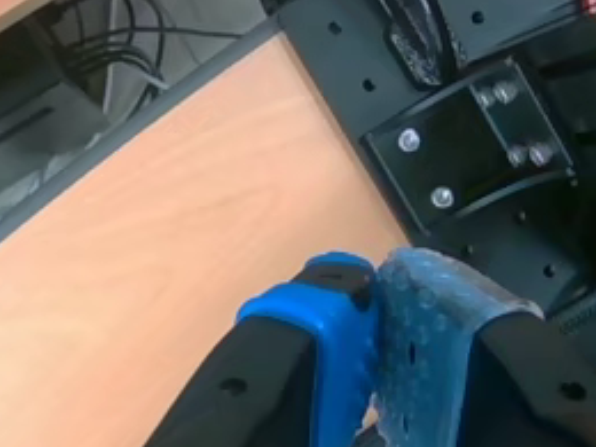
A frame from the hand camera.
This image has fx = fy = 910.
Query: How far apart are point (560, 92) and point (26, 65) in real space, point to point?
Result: ~14.1 inches
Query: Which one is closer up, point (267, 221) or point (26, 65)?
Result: point (267, 221)
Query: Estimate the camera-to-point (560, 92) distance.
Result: ~13.8 inches
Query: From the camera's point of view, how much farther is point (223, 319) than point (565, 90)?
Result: ~2.9 inches
